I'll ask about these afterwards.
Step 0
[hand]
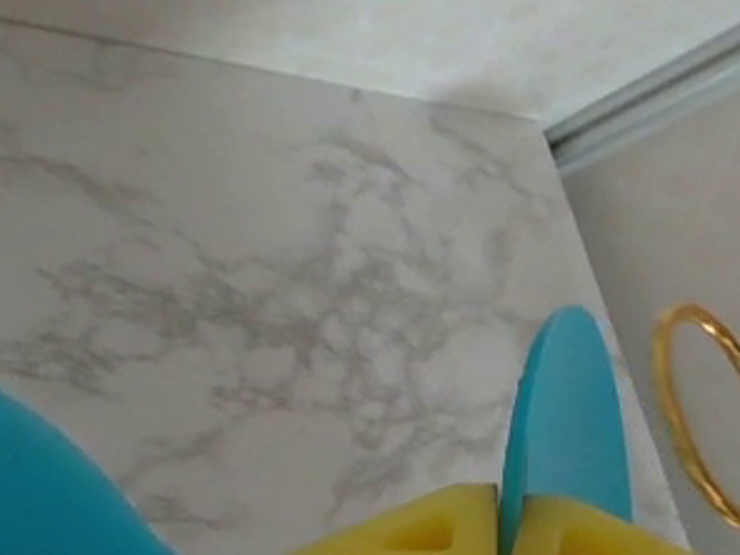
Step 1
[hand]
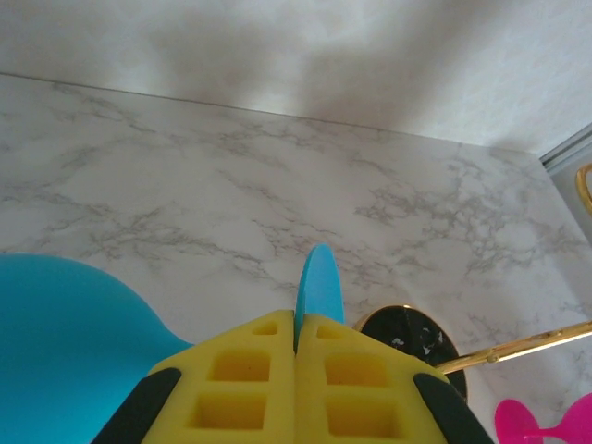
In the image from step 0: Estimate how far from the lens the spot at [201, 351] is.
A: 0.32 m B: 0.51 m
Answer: B
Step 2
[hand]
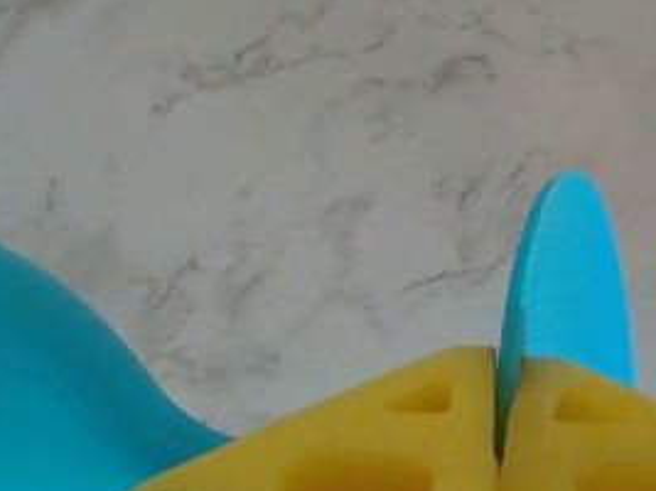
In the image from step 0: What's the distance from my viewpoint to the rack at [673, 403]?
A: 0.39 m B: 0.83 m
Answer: B
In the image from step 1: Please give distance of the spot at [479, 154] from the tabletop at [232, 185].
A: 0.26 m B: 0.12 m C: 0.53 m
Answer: C
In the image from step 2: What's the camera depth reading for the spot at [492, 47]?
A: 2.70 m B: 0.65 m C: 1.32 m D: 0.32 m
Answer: D
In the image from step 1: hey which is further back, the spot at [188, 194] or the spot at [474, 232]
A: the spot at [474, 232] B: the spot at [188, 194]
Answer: A
